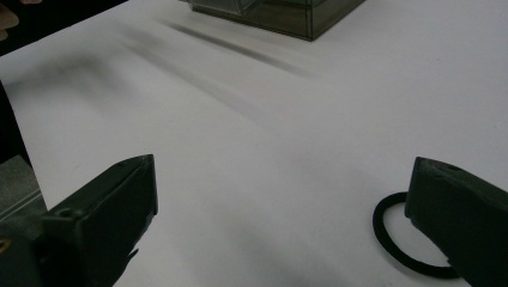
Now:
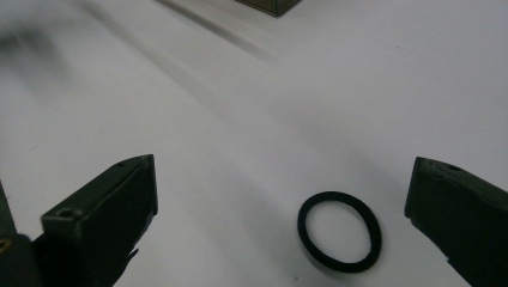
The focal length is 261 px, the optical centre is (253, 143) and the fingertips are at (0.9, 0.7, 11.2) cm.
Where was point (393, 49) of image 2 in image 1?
[435, 61]
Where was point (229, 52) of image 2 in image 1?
[269, 72]
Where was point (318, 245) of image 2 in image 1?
[399, 249]
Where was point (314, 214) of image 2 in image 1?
[389, 217]
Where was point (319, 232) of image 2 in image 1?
[398, 235]
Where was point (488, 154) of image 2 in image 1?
out of view
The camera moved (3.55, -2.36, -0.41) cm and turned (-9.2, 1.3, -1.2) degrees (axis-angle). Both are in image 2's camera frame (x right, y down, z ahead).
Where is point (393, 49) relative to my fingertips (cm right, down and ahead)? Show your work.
In image 1: (435, 61)
Lens distortion: small
Without the rotation = (435, 61) rotated by (9.2, -1.3, 1.2) degrees = (440, 18)
Parallax in x = 440 - 393 = 47 px
Pixels from centre = 440 - 253 = 187 px
Depth = (focal length * move right - pixels from centre * move ahead) / parallax = (261 * 3.55 - 187 * (-0.41)) / 47 = (926.55 - (-76.67)) / 47 = 1003.22 / 47 = 21.3 cm
Right of the camera = (x - centre x) * depth / focal length = (393 - 253) * 21.3 / 261 = 11.4 cm
Down from the camera = (y - centre y) * depth / focal length = (49 - 143) * 21.3 / 261 = -7.7 cm
From the fingertips = (right, down, depth) - fingertips = (11.4, -7.7, 21.3) - (0.9, 0.7, 11.2) = (10.5, -8.4, 10.1) cm
Is that point where the fingertips would close? no
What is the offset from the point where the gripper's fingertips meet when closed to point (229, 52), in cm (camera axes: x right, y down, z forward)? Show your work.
In image 1: (269, 72)
Lens distortion: small
Without the rotation = (269, 72) rotated by (9.2, -1.3, 1.2) degrees = (266, 25)
Parallax in x = 266 - 229 = 37 px
Pixels from centre = 266 - 253 = 13 px
Depth = (focal length * move right - pixels from centre * move ahead) / parallax = (261 * 3.55 - 13 * (-0.41)) / 37 = (926.55 - (-5.33)) / 37 = 931.88 / 37 = 25.2 cm
Right of the camera = (x - centre x) * depth / focal length = (229 - 253) * 25.2 / 261 = -2.3 cm
Down from the camera = (y - centre y) * depth / focal length = (52 - 143) * 25.2 / 261 = -8.8 cm
From the fingertips = (right, down, depth) - fingertips = (-2.3, -8.8, 25.2) - (0.9, 0.7, 11.2) = (-3.2, -9.5, 14.0) cm
Is that point where the fingertips would close? no
